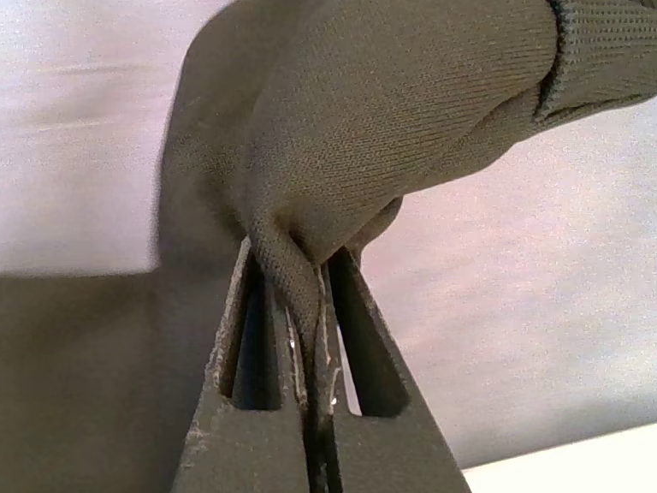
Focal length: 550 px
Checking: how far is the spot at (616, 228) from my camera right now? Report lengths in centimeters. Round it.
26
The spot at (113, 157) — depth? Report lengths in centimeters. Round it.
21
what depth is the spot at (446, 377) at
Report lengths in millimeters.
219
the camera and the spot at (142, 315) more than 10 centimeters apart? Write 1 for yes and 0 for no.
1
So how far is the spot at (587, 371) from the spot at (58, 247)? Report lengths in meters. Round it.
0.21
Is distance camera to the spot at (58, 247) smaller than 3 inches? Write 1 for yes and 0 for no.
0
